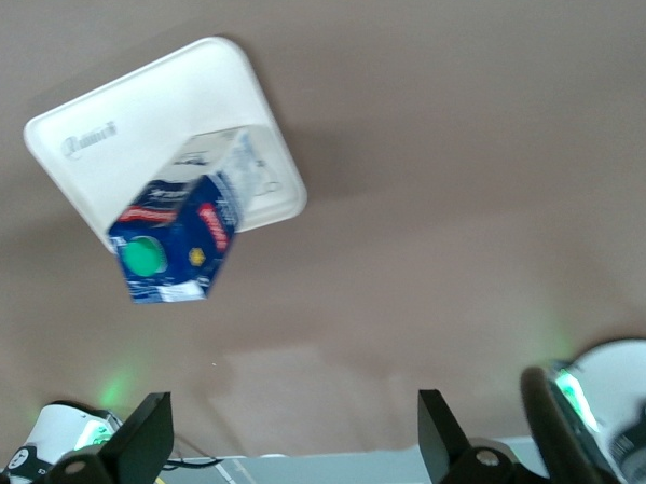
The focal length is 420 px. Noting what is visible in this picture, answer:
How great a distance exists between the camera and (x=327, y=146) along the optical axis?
47.2 cm

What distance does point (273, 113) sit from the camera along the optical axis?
0.459m

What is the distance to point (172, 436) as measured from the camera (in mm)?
147

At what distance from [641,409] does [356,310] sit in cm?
37.7

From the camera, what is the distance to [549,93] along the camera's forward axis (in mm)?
411

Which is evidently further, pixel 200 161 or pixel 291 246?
pixel 291 246

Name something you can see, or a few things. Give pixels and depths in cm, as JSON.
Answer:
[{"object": "milk", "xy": [175, 244], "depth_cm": 32.6}, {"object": "tray", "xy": [117, 114], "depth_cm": 47.5}]

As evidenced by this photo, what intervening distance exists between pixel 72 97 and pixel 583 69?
1.777ft

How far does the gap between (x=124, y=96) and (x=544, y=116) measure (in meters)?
0.450

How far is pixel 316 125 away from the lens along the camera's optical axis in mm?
461

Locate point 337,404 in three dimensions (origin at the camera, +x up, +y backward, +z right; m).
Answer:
(-0.294, -0.750, 0.025)

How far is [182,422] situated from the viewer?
0.853 metres

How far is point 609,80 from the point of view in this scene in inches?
15.66

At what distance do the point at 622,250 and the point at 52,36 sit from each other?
69.2 cm

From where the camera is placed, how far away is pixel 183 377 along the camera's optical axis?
0.762m

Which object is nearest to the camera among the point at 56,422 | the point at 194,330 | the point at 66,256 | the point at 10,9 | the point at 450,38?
the point at 450,38

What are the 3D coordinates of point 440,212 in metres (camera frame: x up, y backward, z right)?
(0.035, -0.503, 0.142)

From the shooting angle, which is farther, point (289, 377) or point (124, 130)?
point (289, 377)
